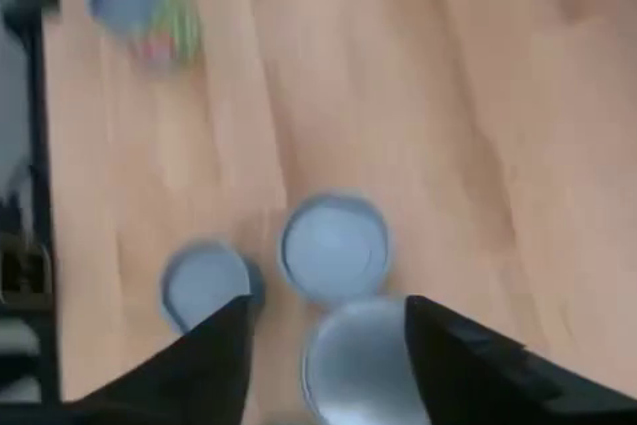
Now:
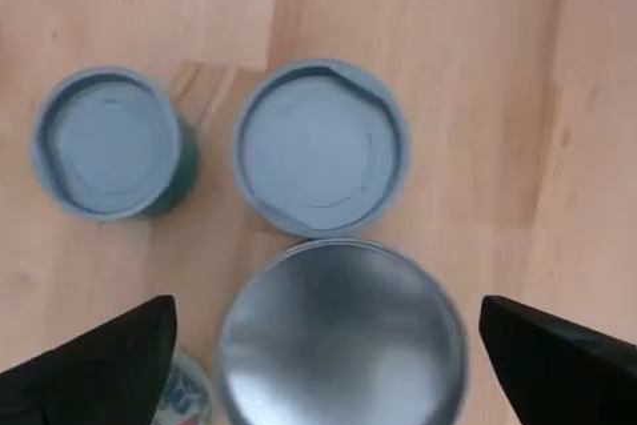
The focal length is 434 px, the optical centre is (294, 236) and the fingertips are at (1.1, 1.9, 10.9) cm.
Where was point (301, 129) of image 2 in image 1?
[318, 239]
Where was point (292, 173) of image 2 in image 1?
[322, 268]
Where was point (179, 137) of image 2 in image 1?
[247, 271]
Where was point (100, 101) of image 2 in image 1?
[193, 266]
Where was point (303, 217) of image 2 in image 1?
[338, 292]
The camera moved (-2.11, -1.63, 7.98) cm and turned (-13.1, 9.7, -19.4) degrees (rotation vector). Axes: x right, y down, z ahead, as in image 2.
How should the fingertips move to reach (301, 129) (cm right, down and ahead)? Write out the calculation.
Match in image 1: (318, 239)
Lens distortion: small
Without the rotation = (318, 239) rotated by (13.1, -9.7, 19.4) degrees = (260, 135)
Disparity in x = 260 - 301 = -41 px
Pixels from centre = 260 - 294 = -34 px
Depth = (focal length * move right - pixels from centre * move ahead) / disparity = (434 * (-2.11) - (-34) * 7.98) / (-41) = (-915.74 - (-271.32)) / (-41) = -644.42 / (-41) = 15.7 cm
Right of the camera = (x - centre x) * depth / focal length = (301 - 294) * 15.7 / 434 = 0.3 cm
Down from the camera = (y - centre y) * depth / focal length = (129 - 236) * 15.7 / 434 = -3.9 cm
From the fingertips = (right, down, depth) - fingertips = (0.3, -3.9, 15.7) - (1.1, 1.9, 10.9) = (-0.8, -5.8, 4.8) cm
Would the fingertips close on that exact spot? no
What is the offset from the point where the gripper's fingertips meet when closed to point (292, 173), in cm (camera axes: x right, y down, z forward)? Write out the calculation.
Match in image 1: (322, 268)
Lens distortion: small
Without the rotation = (322, 268) rotated by (13.1, -9.7, 19.4) degrees = (254, 165)
Disparity in x = 254 - 292 = -38 px
Pixels from centre = 254 - 294 = -40 px
Depth = (focal length * move right - pixels from centre * move ahead) / disparity = (434 * (-2.11) - (-40) * 7.98) / (-38) = (-915.74 - (-319.2)) / (-38) = -596.54 / (-38) = 15.7 cm
Right of the camera = (x - centre x) * depth / focal length = (292 - 294) * 15.7 / 434 = -0.1 cm
Down from the camera = (y - centre y) * depth / focal length = (173 - 236) * 15.7 / 434 = -2.3 cm
From the fingertips = (right, down, depth) - fingertips = (-0.1, -2.3, 15.7) - (1.1, 1.9, 10.9) = (-1.2, -4.2, 4.8) cm
Would the fingertips close on that exact spot? no
